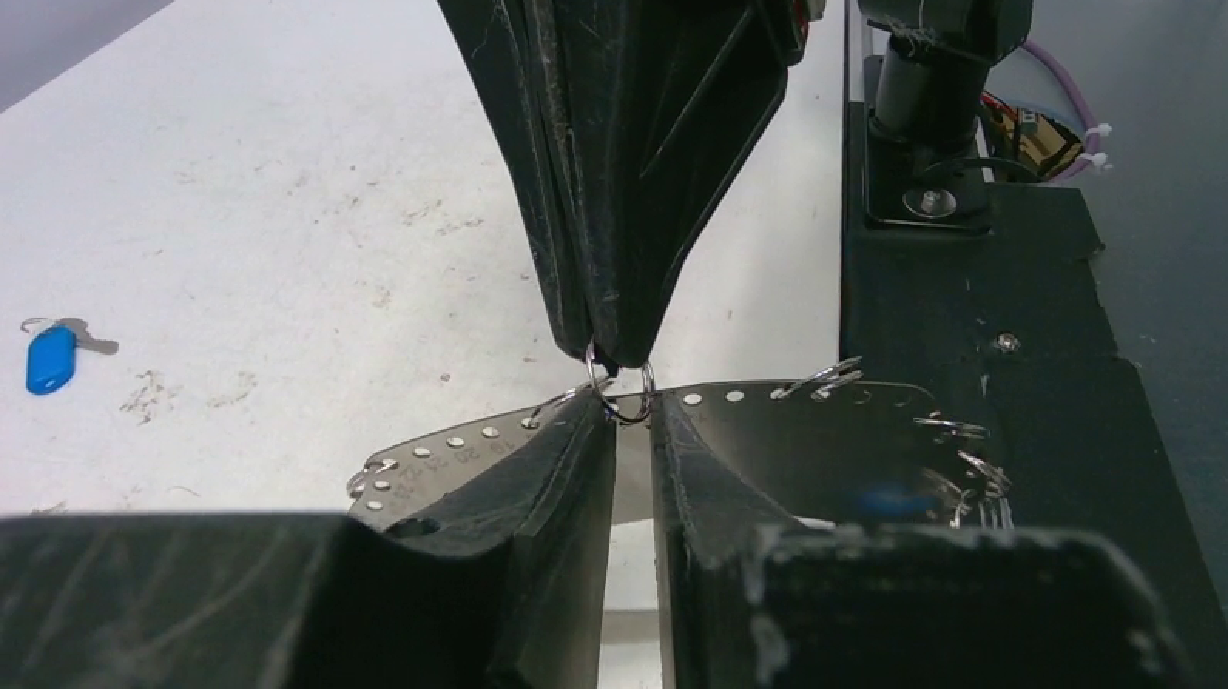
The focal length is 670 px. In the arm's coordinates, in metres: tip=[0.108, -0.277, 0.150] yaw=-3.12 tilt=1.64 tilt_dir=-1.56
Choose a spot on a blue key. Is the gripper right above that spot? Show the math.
Blue key: pixel (51, 350)
Where the gripper would land: (627, 403)
Offset right in the image ≈ -0.339 m
Offset up in the image ≈ 0.149 m
Image right, in the arm's axes = (cos(yaw), sin(yaw)) = (cos(-3.12), sin(-3.12)) = (-1.000, -0.022)
Image up, in the arm's axes = (-sin(yaw), cos(yaw)) = (0.022, -1.000)
Move = offset right × image right + offset up × image up = -0.339 × (-1.000, -0.022) + 0.149 × (0.022, -1.000) = (0.342, -0.142) m
Target = tip + move = (0.108, -0.277) + (0.342, -0.142) = (0.450, -0.419) m
Distance to move = √(0.342² + (-0.142)²) = 0.370 m
Lined up (within 0.02 m)? 0.370 ≥ 0.02, so no
